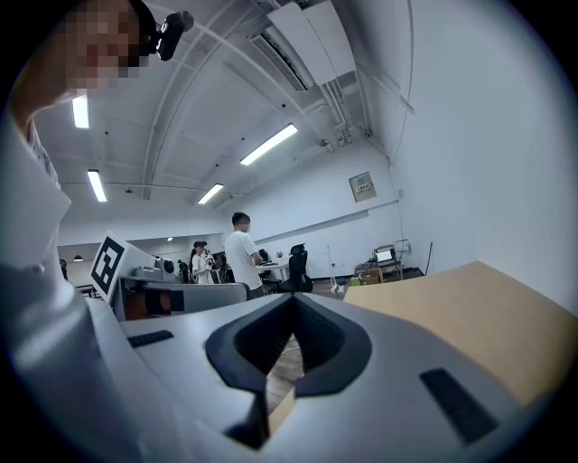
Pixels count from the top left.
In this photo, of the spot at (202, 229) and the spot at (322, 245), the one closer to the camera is the spot at (322, 245).
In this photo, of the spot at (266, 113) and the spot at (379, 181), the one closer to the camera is the spot at (266, 113).
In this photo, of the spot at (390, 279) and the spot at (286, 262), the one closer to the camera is the spot at (390, 279).
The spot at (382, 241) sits 2.55 meters from the camera.
